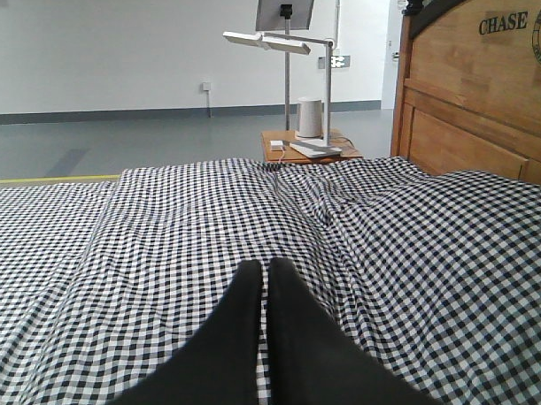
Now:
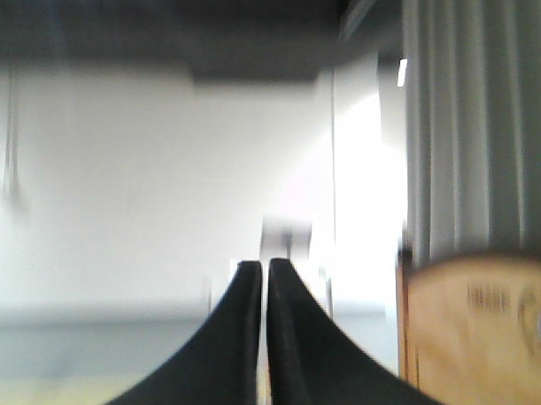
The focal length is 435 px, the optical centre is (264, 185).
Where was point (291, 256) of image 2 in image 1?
[289, 41]
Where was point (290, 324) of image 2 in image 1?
on the gripper
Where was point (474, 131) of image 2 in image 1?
out of view
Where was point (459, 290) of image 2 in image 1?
[469, 25]
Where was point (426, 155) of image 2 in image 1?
out of view
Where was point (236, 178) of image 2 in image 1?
out of view
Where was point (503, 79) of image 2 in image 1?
out of view
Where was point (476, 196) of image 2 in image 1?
out of view
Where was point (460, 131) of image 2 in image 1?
out of view
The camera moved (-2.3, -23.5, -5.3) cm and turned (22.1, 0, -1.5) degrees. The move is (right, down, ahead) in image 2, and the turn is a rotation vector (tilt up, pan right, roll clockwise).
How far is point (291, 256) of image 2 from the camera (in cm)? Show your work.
Same point in image 1: (289, 41)
Lens distortion: small
Without the rotation = (289, 41) rotated by (-22.1, 0, 1.5) degrees = (289, 214)
Shift in y = 214 - 256 = -42 px
Pixels from centre = 214 - 185 = 29 px
Depth = (focal length * move down - pixels from centre * move ahead) / shift = (435 * (-23.5) - 29 * (-5.3)) / (-42) = (-10222.5 - (-153.7)) / (-42) = -10068.8 / (-42) = 239.7 cm
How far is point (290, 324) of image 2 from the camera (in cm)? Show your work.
Same point in image 1: it moves with the camera, so can't triangulate
Depth by eye ~ 8.3 cm
